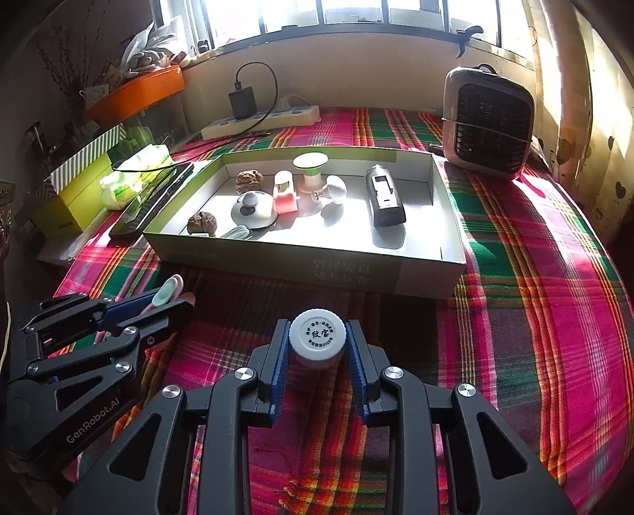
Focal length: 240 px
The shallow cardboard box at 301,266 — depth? 14.9 centimetres
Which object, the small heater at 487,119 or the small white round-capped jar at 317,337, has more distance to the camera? the small heater
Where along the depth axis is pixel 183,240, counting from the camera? 16.2 centimetres
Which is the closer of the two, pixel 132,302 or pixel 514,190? pixel 132,302
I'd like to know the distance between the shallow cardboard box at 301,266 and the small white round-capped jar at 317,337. 5.3 centimetres
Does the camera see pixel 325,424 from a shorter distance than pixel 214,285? yes
